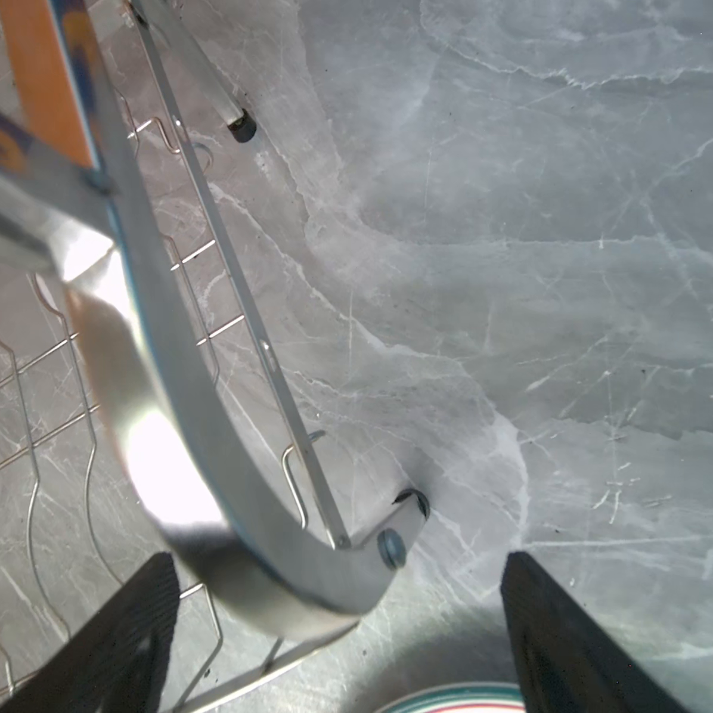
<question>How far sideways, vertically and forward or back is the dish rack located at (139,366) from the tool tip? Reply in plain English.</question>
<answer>Getting the fingertips onto the dish rack requires moving 0.028 meters to the left, 0.059 meters up and 0.011 meters back.</answer>
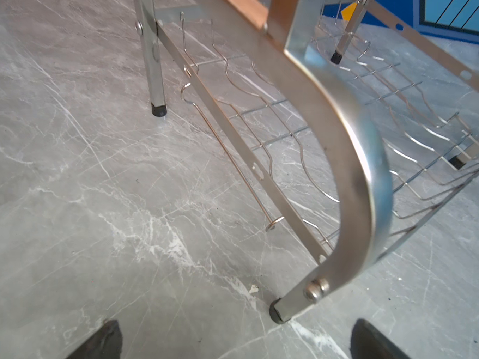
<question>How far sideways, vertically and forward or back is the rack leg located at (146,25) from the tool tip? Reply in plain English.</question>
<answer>Getting the fingertips onto the rack leg located at (146,25) requires moving 0.073 meters to the left, 0.120 meters up and 0.177 meters forward.</answer>
